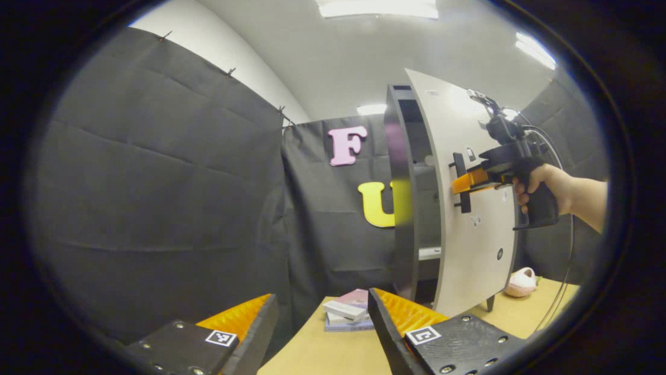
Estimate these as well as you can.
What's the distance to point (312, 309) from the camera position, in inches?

It's about 39.7 inches away.

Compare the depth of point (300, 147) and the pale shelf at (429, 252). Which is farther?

Point (300, 147) is the more distant one.

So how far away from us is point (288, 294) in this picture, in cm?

Somewhere near 104.2 centimetres.

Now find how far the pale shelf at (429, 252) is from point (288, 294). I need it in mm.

Estimated: 959 millimetres.

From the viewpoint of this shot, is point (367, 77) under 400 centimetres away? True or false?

True.

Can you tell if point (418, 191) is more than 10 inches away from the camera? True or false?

True.

